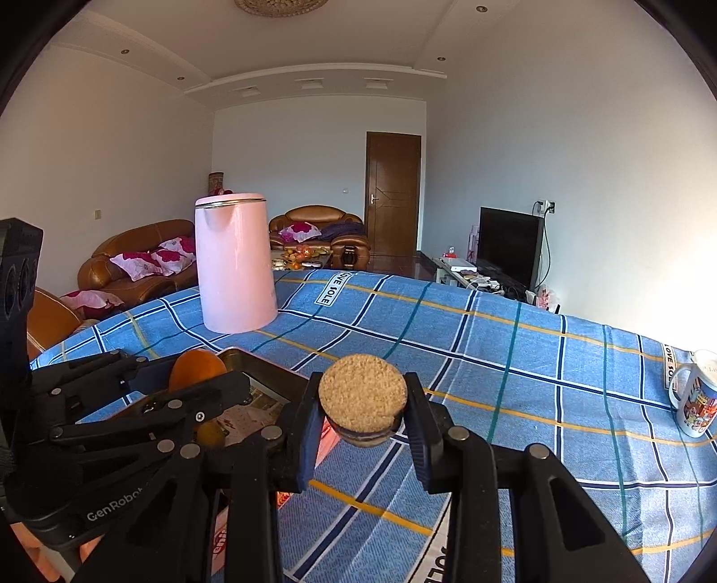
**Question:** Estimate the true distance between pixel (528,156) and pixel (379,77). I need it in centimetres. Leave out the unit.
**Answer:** 267.1

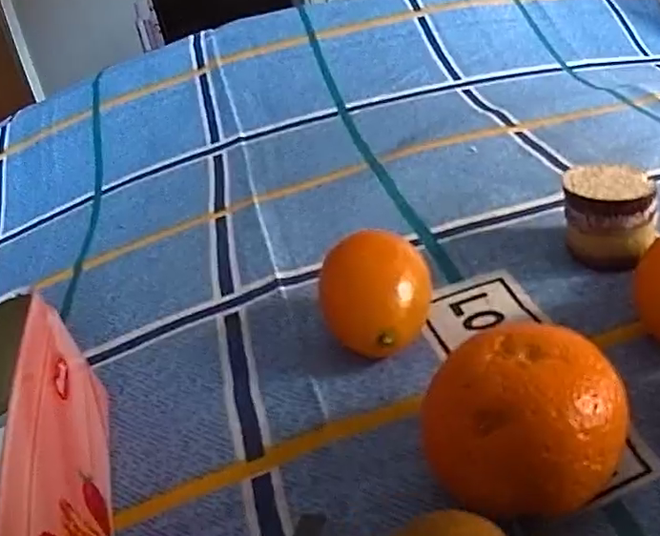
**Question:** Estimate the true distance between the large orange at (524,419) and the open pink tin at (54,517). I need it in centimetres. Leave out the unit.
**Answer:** 10.6

